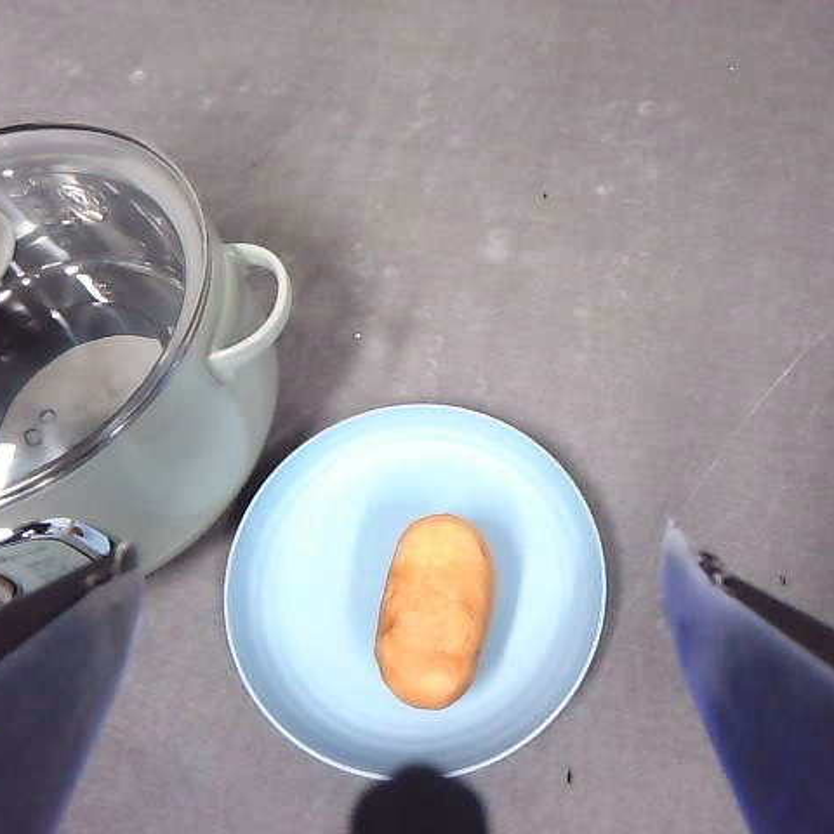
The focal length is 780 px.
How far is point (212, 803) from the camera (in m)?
0.39
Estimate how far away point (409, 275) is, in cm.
53.3
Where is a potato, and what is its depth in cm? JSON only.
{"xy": [436, 607], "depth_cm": 36.7}
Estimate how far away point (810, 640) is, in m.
0.10
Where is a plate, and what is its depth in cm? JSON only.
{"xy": [320, 529], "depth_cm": 44.9}
